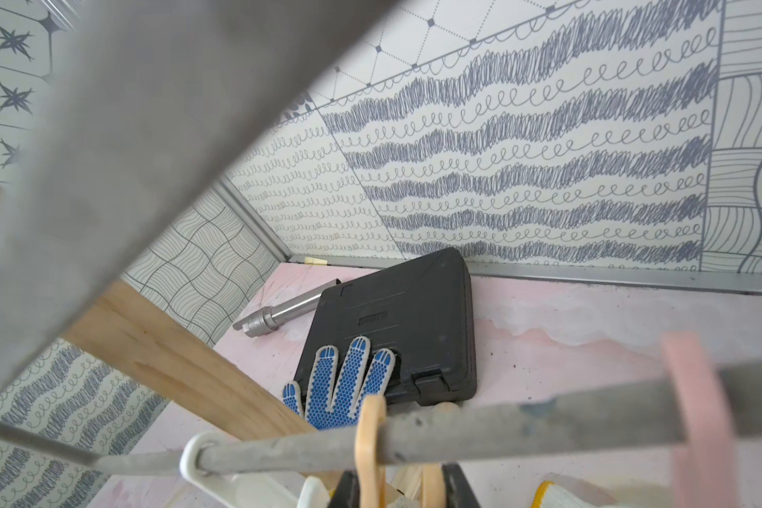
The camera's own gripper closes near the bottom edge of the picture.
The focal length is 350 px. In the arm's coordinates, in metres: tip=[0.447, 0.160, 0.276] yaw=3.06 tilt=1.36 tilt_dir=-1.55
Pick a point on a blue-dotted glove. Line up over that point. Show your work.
Blue-dotted glove: pixel (327, 412)
Spot straight below the gripper: (399, 484)
Gap right in the picture ≈ -0.185 m
Gap up in the picture ≈ 0.178 m
Picture right, in the arm's axes = (cos(yaw), sin(yaw)) = (cos(3.06), sin(3.06)) = (-0.997, 0.082)
Picture up, in the arm's axes = (-sin(yaw), cos(yaw)) = (-0.082, -0.997)
Move = gap right × picture right + gap up × picture up = -0.185 × (-0.997, 0.082) + 0.178 × (-0.082, -0.997) = (0.170, -0.193) m
New position = tip + move = (0.447, 0.160) + (0.170, -0.193) = (0.617, -0.033) m
Distance to move = √(0.170² + (-0.193)²) = 0.257 m
Lined up to begin with (within 0.02 m)? 0.257 ≥ 0.02, so no
